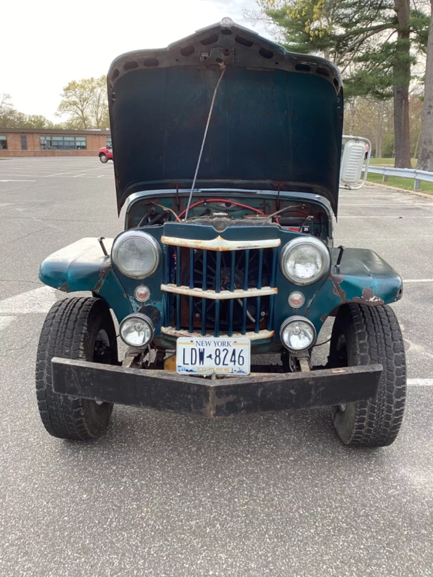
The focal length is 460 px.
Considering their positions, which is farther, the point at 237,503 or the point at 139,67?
the point at 139,67

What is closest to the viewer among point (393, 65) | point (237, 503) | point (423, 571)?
point (423, 571)

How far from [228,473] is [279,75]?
93.6 inches

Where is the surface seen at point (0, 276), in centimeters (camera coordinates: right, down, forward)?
(-266, -14, 570)

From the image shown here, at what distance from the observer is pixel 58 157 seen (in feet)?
176

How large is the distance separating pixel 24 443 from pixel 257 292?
159cm

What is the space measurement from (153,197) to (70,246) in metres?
0.68

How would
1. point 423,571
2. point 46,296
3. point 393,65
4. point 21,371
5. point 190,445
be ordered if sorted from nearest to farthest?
point 423,571
point 190,445
point 21,371
point 46,296
point 393,65

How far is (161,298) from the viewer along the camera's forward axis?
7.83 feet

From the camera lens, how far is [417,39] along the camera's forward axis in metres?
18.2

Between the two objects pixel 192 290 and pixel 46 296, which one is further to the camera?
pixel 46 296

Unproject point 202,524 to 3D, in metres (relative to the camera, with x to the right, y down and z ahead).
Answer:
(-0.06, 1.06, 2.08)

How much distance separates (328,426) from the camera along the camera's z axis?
9.10ft

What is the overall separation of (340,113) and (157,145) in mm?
1264

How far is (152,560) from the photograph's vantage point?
189cm

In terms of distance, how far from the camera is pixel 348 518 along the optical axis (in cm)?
212

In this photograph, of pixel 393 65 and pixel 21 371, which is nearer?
pixel 21 371

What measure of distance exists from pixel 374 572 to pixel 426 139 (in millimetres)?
17165

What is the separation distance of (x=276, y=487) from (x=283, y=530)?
10.6 inches

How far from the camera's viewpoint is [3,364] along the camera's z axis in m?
3.48

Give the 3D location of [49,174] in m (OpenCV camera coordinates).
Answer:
(-8.82, -6.04, 24.44)

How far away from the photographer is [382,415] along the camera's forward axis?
7.78ft

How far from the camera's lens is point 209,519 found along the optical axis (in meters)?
2.11
